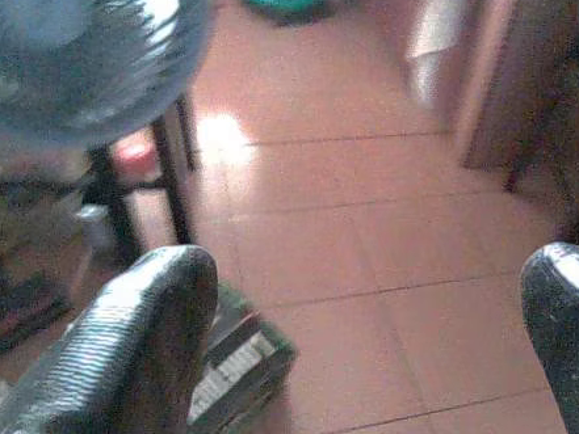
Between the spot at pixel 107,34 and the spot at pixel 561,399, how far is it? [inches]
17.7in
does the spot at pixel 143,59 sit further than 9in away from the lens
(Y/N)
Y
When you look at this photo, can you tell me which of the two, the spot at pixel 15,193 or the spot at pixel 107,34, is positioned farther away from the camera that took it?
the spot at pixel 15,193
How far away does the spot at pixel 561,399 sit from the point where this was shot? [inches]
3.2in
The spot at pixel 250,425 vs the spot at pixel 546,272: is the first one nearer the camera? (Y/N)
N
Need depth of the spot at pixel 154,12 from the camera. [inches]
18.0in
Estimate, in the real 3D scene, the distance from the spot at pixel 143,59 to the spot at pixel 546,272. [inches]
17.3in
